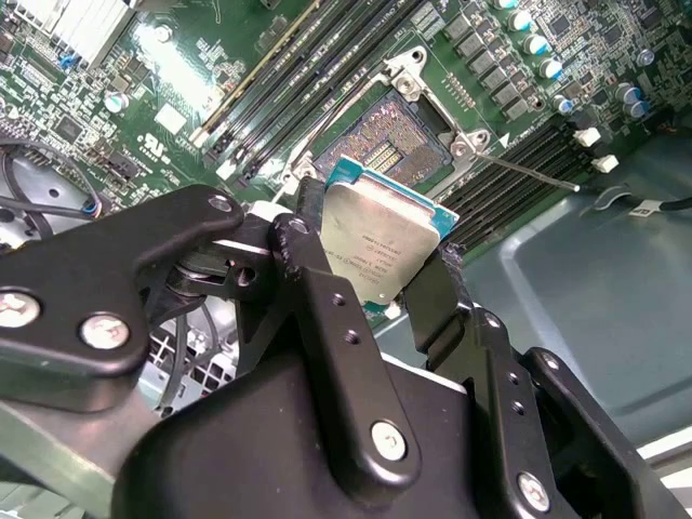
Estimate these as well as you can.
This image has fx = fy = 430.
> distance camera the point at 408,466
The point at 408,466 is at a depth of 6 cm.
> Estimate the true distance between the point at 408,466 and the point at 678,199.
Taking depth into account, the point at 408,466 and the point at 678,199 are 21 cm apart.
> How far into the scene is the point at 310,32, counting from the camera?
Measured from the camera, the point at 310,32 is 20 cm away.
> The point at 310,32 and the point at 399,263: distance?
The distance of the point at 310,32 from the point at 399,263 is about 13 cm.
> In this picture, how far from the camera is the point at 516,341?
From the viewpoint of this photo, the point at 516,341 is 21 cm away.
